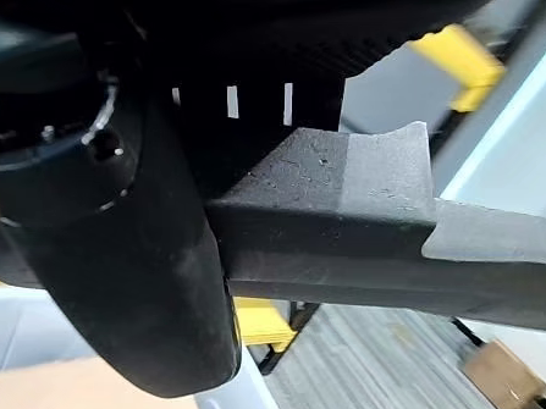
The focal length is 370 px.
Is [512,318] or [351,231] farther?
[512,318]

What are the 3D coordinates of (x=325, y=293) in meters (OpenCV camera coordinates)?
(0.012, 0.021, 0.087)

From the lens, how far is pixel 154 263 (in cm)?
5.9

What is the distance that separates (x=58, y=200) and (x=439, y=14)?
0.196ft

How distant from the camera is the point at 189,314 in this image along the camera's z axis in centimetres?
6.9

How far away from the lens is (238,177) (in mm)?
71

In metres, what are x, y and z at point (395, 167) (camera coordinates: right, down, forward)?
(0.026, -0.008, 0.085)

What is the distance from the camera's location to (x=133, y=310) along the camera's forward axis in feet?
0.21

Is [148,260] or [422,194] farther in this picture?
[422,194]

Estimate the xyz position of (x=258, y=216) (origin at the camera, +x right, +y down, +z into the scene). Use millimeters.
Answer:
(-3, 2, 69)

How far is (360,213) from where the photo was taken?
74 mm

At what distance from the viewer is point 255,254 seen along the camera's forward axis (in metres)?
0.07

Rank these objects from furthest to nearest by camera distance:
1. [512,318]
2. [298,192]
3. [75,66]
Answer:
[512,318] → [298,192] → [75,66]

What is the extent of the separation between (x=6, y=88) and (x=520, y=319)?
11.9 centimetres

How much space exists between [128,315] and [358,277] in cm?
4.8

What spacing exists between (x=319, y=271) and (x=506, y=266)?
41 mm

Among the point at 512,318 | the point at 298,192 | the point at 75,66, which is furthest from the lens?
the point at 512,318

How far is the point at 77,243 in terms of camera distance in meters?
0.05

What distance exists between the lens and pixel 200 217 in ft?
0.21

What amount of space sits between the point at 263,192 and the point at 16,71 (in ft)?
0.14

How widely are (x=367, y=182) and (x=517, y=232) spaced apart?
0.04 m

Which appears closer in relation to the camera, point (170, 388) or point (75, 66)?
point (75, 66)

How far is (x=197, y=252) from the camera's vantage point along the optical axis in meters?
0.06
